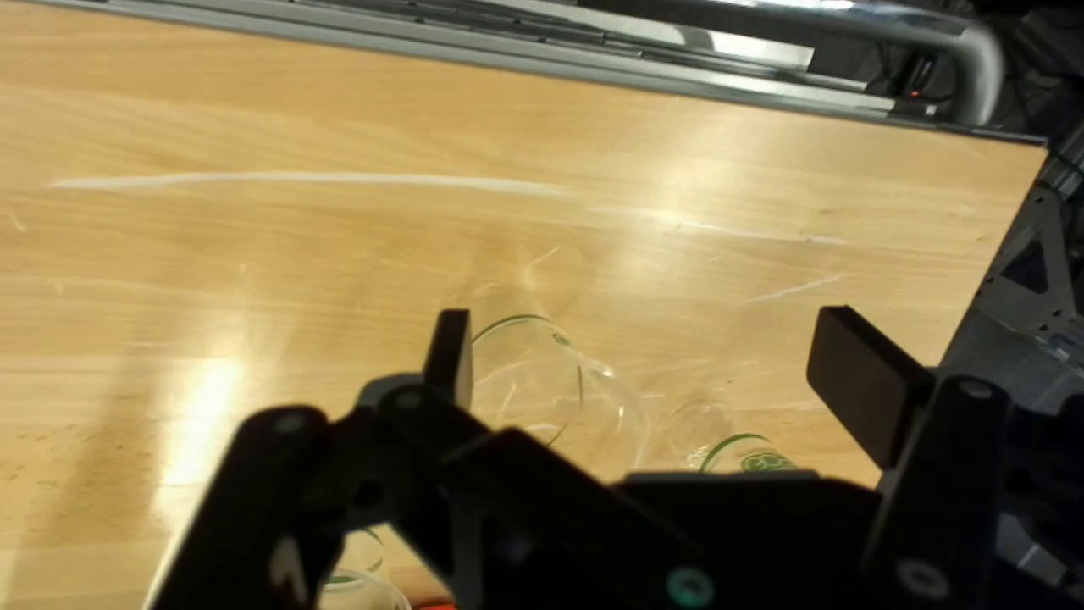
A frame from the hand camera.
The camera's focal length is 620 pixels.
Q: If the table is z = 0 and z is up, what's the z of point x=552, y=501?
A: 24.8 cm
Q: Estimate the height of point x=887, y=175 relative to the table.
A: 0.0 cm
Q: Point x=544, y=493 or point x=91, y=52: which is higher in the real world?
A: point x=544, y=493
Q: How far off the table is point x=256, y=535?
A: 24.3 cm
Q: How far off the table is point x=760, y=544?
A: 25.8 cm
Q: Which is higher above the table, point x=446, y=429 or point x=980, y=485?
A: point x=980, y=485
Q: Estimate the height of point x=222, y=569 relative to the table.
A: 24.7 cm
